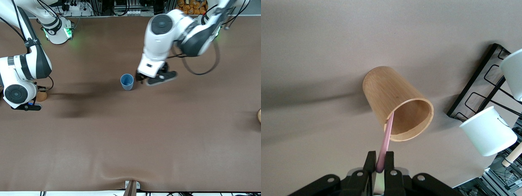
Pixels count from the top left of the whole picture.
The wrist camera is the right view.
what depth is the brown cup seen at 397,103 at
22.6 cm
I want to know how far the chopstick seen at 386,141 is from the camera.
17.3 cm
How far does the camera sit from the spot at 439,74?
39.1 cm
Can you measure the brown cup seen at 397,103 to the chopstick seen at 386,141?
6.7 cm
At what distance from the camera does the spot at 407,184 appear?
11.0 cm
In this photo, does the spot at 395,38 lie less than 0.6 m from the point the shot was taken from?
Yes
